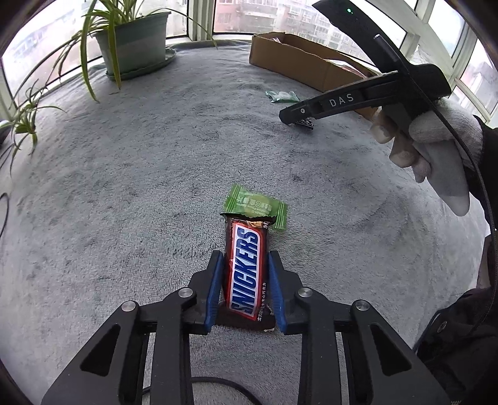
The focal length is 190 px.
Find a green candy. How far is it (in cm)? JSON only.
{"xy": [255, 205], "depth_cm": 14.2}
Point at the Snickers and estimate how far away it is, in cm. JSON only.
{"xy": [246, 270], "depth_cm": 10.3}
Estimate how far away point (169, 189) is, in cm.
14.5
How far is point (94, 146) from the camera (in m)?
0.159
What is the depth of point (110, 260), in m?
0.111
